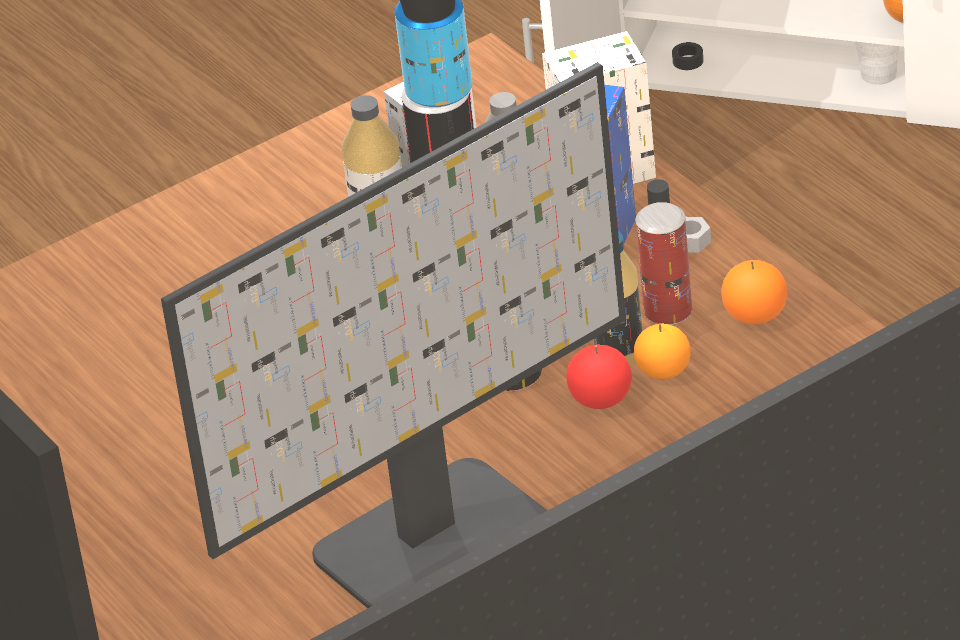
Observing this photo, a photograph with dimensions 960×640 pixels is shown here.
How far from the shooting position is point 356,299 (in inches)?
152.37

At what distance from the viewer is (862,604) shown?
164.27 inches

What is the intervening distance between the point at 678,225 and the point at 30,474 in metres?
1.02

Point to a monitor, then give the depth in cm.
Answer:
(400, 339), 393.6 cm

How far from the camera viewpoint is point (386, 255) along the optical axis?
12.691ft

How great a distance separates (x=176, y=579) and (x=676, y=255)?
2.115 feet

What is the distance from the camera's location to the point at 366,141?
4429 mm

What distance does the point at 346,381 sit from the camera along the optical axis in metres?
3.92

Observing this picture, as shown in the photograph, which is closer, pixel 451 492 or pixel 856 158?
pixel 451 492

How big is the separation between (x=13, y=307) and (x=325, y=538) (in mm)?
566

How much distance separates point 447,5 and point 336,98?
1.99 m

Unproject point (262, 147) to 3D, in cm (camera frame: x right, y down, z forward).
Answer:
(-25.3, -20.1, 468.8)

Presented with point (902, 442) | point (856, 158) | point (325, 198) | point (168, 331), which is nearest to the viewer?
point (168, 331)

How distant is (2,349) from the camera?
4.44 m

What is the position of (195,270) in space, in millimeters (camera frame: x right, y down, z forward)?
(-319, -56, 4519)

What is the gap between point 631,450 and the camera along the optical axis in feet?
13.81

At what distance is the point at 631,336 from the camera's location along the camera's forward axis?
169.12 inches

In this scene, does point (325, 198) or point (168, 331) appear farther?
point (325, 198)
